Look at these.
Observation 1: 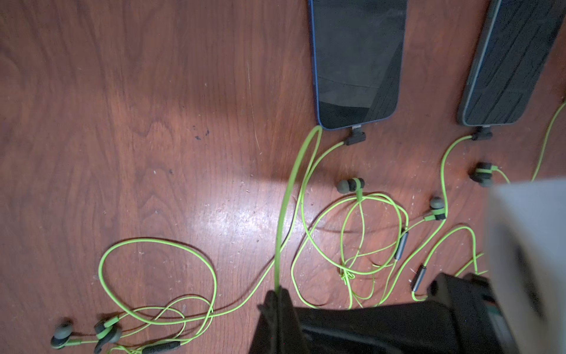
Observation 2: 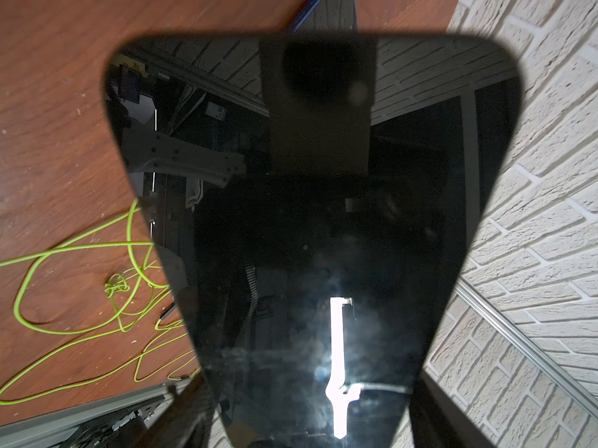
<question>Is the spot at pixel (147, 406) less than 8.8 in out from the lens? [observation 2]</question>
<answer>no</answer>
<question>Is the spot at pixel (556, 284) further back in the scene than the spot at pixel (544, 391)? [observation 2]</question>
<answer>no</answer>
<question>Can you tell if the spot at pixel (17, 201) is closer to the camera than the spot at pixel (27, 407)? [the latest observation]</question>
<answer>yes</answer>
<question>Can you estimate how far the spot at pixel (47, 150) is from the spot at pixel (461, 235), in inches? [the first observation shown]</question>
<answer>16.7 in</answer>
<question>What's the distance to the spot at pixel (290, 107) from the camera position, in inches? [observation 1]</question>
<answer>6.4 in</answer>
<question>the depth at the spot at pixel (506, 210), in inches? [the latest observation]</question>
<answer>19.9 in</answer>
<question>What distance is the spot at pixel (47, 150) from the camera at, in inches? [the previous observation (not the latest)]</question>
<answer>5.6 in</answer>
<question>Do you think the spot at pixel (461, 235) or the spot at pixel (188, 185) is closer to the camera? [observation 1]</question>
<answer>the spot at pixel (188, 185)</answer>
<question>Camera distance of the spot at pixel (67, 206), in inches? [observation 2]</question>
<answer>6.6 in</answer>
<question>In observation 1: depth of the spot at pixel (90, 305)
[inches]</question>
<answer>7.5 in</answer>
